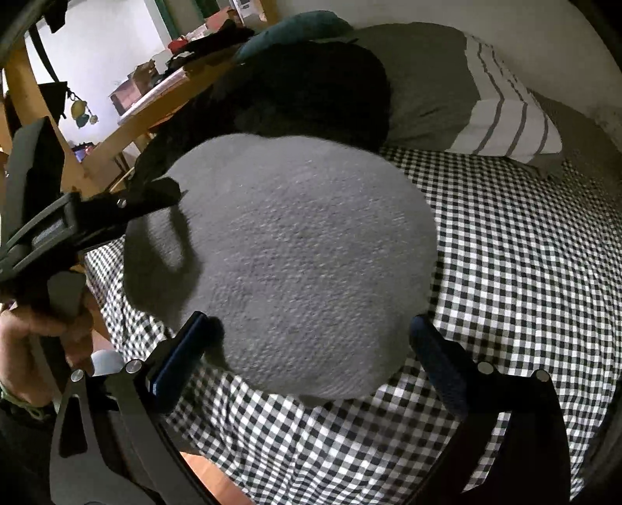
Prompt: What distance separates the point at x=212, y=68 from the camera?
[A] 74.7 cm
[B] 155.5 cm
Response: A

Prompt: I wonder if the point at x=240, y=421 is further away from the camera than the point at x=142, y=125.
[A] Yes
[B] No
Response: B

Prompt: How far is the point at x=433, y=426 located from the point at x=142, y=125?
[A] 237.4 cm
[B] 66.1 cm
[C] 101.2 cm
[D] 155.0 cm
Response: C

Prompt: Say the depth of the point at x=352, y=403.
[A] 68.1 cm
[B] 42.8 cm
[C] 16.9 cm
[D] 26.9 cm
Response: C

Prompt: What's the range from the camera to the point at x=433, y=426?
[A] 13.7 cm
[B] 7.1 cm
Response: A

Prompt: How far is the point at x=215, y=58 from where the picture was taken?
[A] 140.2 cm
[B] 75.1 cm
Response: B

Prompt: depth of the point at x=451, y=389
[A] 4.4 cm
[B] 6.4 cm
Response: B

